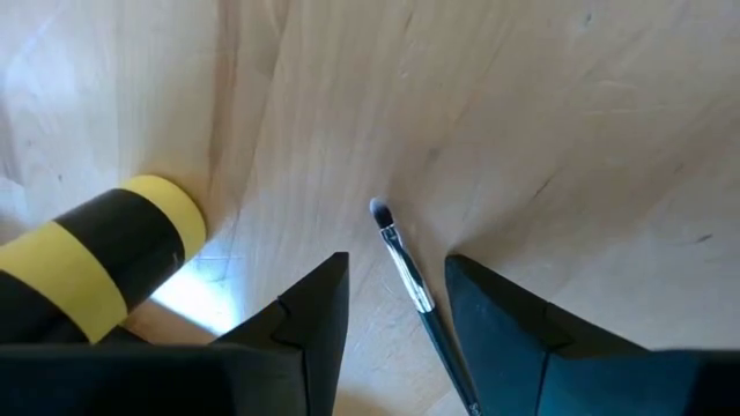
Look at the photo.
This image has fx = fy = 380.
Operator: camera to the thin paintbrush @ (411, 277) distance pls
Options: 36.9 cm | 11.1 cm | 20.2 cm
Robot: 11.1 cm
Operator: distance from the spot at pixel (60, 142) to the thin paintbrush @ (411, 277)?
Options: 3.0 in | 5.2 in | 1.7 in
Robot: 5.2 in
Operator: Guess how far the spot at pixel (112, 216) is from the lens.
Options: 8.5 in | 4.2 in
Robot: 4.2 in
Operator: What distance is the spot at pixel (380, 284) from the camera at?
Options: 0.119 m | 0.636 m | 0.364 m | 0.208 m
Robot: 0.119 m
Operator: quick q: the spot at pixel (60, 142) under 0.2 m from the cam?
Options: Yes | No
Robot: Yes
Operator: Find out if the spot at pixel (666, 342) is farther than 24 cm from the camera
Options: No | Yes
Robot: No
